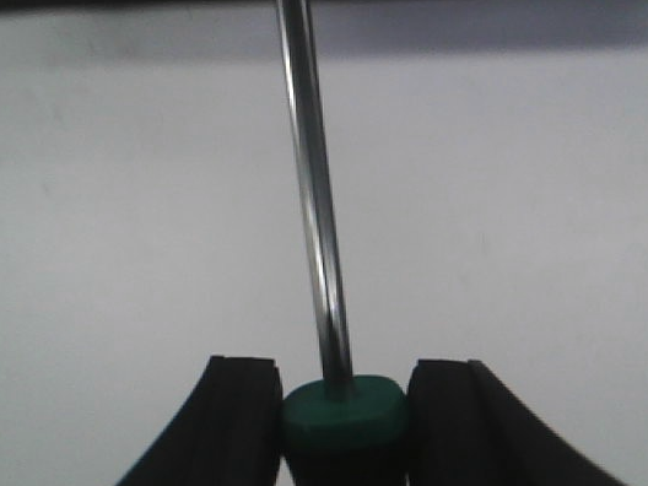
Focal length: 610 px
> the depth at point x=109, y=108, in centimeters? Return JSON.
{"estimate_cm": 49.3}
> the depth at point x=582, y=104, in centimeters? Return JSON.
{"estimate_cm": 44.6}
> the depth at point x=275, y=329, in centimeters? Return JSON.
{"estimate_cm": 39.3}
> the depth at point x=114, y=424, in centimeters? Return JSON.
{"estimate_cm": 37.6}
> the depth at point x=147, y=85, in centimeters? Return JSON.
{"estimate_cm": 50.1}
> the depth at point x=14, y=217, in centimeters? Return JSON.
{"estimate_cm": 45.5}
